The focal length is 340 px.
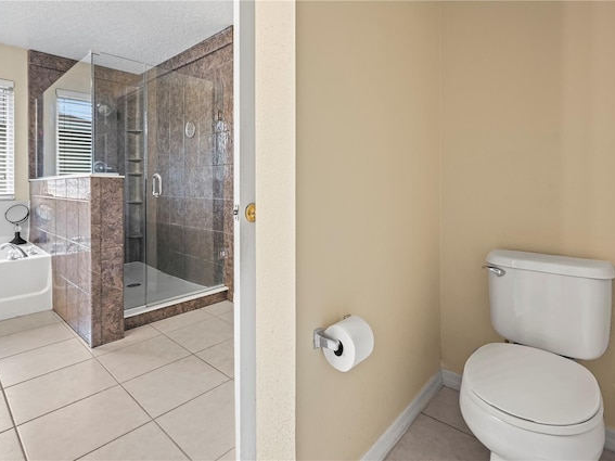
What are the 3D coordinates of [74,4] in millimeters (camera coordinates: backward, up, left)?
(-2609, 1699, 1752)

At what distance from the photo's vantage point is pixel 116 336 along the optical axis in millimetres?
2352

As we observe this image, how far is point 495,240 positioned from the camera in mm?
1580

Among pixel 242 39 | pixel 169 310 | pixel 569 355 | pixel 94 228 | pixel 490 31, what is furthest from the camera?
pixel 169 310

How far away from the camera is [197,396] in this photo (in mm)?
1750

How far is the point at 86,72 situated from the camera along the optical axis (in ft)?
9.58

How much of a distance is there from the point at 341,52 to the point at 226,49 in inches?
96.3

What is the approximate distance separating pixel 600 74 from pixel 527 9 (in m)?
0.42

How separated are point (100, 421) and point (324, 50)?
1.80m

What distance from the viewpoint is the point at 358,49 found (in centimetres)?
110

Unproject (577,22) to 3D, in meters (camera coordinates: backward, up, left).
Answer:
(-1.33, 0.83, -1.08)

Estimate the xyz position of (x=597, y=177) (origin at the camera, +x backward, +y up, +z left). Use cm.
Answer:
(-131, 21, -115)

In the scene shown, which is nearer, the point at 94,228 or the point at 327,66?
the point at 327,66

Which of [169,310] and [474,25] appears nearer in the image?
[474,25]

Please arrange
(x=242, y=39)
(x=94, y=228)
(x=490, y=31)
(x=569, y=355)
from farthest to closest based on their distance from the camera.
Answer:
(x=94, y=228), (x=490, y=31), (x=569, y=355), (x=242, y=39)

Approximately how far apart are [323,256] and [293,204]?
198mm

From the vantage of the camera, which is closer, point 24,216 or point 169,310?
point 169,310

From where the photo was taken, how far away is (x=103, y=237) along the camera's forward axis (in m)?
2.29

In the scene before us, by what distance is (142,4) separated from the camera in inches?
102

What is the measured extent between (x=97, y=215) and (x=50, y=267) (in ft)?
3.63

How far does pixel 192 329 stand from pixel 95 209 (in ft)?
3.46

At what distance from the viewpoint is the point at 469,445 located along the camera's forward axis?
4.55ft

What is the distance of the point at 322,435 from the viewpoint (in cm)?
104
